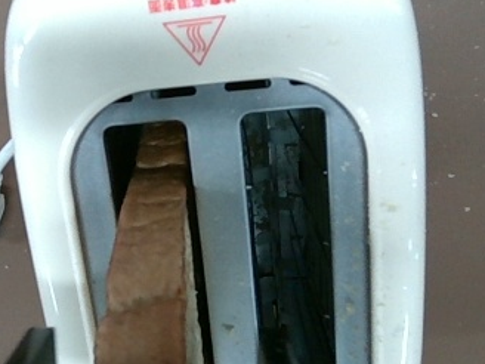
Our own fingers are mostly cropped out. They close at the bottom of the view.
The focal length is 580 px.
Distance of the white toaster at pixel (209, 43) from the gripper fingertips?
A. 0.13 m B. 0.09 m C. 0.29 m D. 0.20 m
B
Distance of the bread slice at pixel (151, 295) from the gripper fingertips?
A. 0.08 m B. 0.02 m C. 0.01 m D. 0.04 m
D
